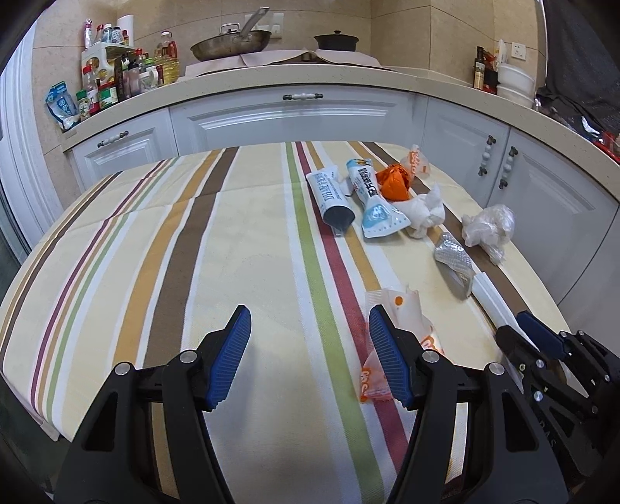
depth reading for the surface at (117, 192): 0.333 meters
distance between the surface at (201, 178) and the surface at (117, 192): 0.194 meters
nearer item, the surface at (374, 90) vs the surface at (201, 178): The surface at (201, 178)
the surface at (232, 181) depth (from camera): 0.317 meters
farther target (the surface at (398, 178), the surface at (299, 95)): The surface at (299, 95)
